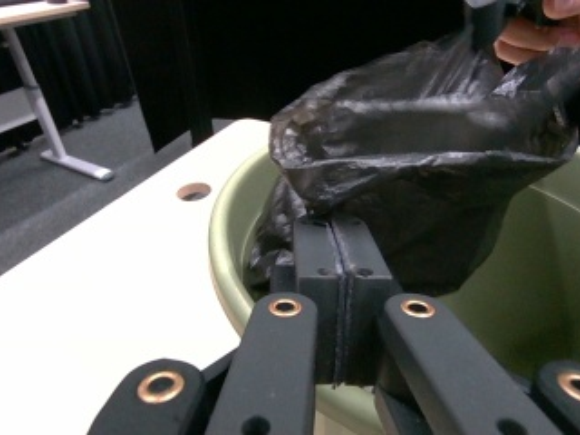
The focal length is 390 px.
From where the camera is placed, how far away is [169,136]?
1.697m

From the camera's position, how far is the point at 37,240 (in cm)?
150.6

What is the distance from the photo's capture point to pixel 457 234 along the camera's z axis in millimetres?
126

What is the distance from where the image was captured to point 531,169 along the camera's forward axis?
0.103 metres

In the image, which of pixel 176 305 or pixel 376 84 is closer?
pixel 376 84

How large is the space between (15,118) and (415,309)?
225.8 cm

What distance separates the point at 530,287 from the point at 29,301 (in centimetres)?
44.7

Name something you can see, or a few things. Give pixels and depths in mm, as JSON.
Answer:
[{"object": "green bin", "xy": [225, 225], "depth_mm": 176}]

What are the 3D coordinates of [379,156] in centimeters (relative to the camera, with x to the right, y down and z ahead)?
(2.6, -1.7, 11.2)

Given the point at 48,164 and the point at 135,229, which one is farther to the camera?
the point at 48,164

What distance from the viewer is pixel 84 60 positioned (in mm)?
2252

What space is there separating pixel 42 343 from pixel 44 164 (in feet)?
6.442

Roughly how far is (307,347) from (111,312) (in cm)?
37.8

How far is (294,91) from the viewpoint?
4.852 feet

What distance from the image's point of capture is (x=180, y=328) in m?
0.370

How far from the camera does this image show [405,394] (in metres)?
0.070

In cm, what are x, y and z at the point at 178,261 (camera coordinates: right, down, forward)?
(-12.5, 5.0, 44.3)

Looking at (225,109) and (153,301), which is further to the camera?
(225,109)
